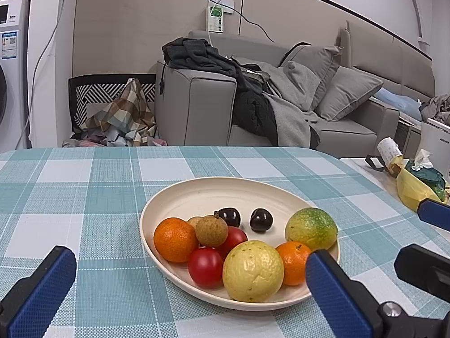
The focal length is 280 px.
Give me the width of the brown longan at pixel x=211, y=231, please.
~28 mm
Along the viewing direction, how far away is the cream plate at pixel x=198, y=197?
~326 mm
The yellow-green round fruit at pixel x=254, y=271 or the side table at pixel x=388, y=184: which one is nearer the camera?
the yellow-green round fruit
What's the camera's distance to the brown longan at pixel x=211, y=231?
~215 mm
